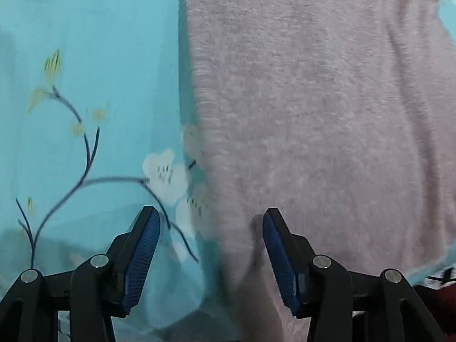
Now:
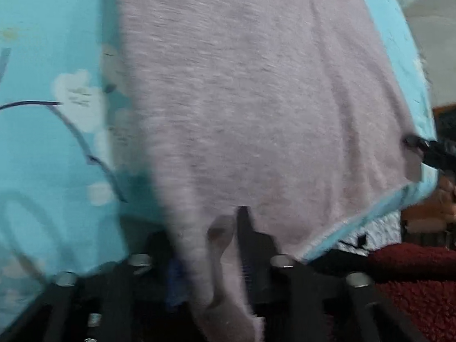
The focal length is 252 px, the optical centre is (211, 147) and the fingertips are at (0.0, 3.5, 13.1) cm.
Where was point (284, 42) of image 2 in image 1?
[363, 94]
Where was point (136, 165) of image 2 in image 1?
[210, 231]
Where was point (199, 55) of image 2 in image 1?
[274, 125]
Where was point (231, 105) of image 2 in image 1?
[305, 173]
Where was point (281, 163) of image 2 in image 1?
[351, 224]
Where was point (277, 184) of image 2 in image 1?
[345, 245]
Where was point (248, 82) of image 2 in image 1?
[323, 148]
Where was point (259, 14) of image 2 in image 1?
[336, 70]
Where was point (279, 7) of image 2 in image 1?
[358, 53]
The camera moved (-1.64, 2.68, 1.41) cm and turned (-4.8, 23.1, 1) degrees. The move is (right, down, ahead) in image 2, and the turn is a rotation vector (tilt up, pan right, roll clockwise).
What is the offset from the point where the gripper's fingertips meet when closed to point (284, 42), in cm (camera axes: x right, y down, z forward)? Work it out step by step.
Match in image 1: (363, 94)
Lens distortion: too large to triangulate
Estimated depth ~ 18.3 cm
Right of the camera ~ 5.9 cm
Down from the camera ~ -8.4 cm
From the fingertips = (right, down, depth) - fingertips = (5.9, -8.4, 18.3) - (0.0, 3.5, 13.1) = (5.9, -11.9, 5.2) cm
Between the fingers? no
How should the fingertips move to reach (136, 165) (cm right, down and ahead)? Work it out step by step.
Match in image 1: (210, 231)
Lens distortion: small
With the camera's turn undone = (210, 231) rotated by (4.8, -23.1, -1) degrees = (105, 215)
Disparity in y = 215 - 165 = 50 px
Pixels from centre = 215 - 147 = 68 px
Depth = (focal length * move down - pixels from centre * move ahead) / disparity = (252 * 2.68 - 68 * 1.41) / 50 = (675.36 - 95.88) / 50 = 579.48 / 50 = 11.6 cm
Right of the camera = (x - centre x) * depth / focal length = (136 - 211) * 11.6 / 252 = -3.5 cm
Down from the camera = (y - centre y) * depth / focal length = (165 - 147) * 11.6 / 252 = 0.8 cm
From the fingertips = (right, down, depth) - fingertips = (-3.5, 0.8, 11.6) - (0.0, 3.5, 13.1) = (-3.5, -2.7, -1.5) cm
Between the fingers? no
